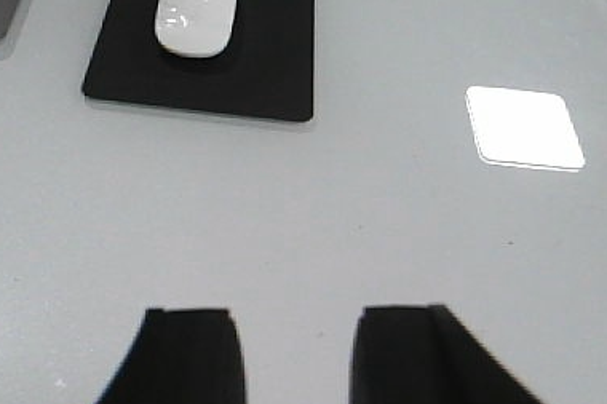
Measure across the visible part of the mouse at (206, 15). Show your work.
Real size ~ 5.9 cm
Edge pixels: (156, 8), (234, 19)
Size in the image = sqrt((234 - 156)**2 + (19 - 8)**2) = 79 px
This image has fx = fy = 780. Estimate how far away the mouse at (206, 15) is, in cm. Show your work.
Distance = focal length * real size / size in the image = 780 * 5.9 / 79 = 58.3 cm
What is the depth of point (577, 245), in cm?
50.9
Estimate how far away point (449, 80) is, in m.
0.612
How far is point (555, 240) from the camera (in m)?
0.509
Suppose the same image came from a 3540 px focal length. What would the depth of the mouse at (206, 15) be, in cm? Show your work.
Distance = focal length * real size / size in the image = 3540 * 5.9 / 79 = 264.4 cm
